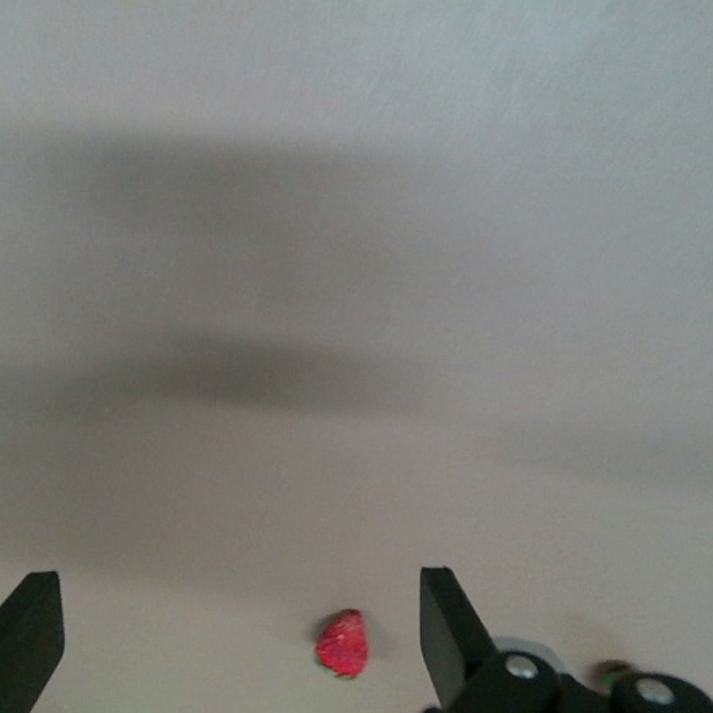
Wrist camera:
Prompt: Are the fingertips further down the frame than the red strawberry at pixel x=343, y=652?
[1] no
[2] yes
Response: [1]

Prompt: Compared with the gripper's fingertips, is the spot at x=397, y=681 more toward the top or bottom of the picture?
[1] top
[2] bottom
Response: [2]

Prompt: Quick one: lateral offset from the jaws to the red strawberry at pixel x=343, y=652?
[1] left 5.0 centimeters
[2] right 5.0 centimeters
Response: [2]

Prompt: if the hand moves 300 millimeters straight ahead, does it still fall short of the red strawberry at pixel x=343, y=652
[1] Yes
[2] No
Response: [2]

